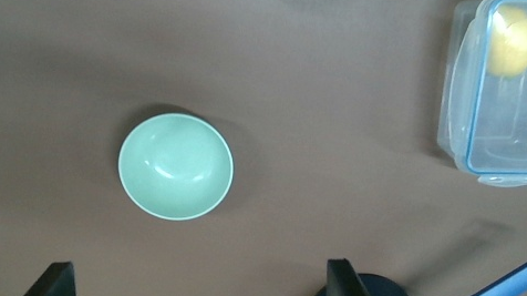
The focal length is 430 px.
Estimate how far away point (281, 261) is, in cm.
59.7
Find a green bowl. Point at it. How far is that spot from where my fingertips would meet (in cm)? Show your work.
Where the fingertips would meet: at (202, 265), depth ≈ 16.4 cm
Green bowl: at (175, 165), depth ≈ 55.3 cm
Forward = object depth - fingertip depth = 55.3 - 16.4 = 38.9 cm
Right of the fingertips ≈ -6.0 cm
Down from the fingertips ≈ 1.3 cm
Straight-line distance = sqrt(forward^2 + right^2 + down^2) = sqrt(38.9^2 + (-6.0)^2 + 1.3^2) = 39.4 cm
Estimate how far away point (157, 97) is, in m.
0.533
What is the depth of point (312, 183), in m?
0.565
